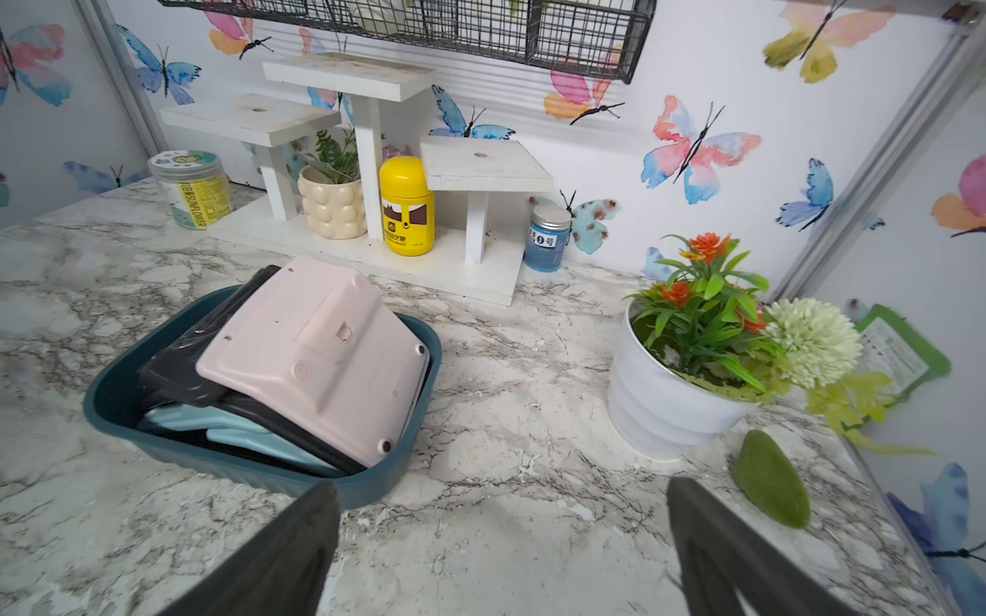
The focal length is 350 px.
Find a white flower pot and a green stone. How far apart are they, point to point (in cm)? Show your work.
White flower pot: at (334, 206), depth ≈ 49.3 cm
Green stone: at (765, 473), depth ≈ 31.4 cm
Gap in the image plane ≈ 55.1 cm
Depth gap = 49.3 - 31.4 = 17.9 cm
Total distance = √(gap in the image plane² + depth gap²) = √(55.1² + 17.9²) = 57.9 cm
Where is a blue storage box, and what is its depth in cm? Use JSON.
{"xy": [111, 407], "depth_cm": 25.8}
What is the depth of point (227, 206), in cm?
54.3
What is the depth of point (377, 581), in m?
0.243
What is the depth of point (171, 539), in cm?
24.7
